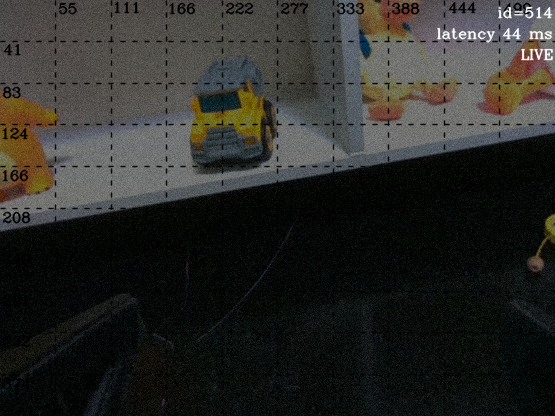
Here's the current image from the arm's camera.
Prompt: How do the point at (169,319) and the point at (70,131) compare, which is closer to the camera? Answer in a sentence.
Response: Comparing the point at (169,319) and the point at (70,131), the smaller distance from the camera belongs to the point at (169,319).

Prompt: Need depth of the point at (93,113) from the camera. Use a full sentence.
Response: The distance from the camera to the point at (93,113) comes out to 46.7 centimetres.

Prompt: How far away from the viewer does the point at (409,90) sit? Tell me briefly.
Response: The point at (409,90) sits 33.9 centimetres from the camera.

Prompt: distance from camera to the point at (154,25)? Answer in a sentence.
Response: The camera sees the point at (154,25) at a depth of 41.8 centimetres.

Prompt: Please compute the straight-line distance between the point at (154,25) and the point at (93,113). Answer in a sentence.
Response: The actual distance between the point at (154,25) and the point at (93,113) is close to 13.3 centimetres.

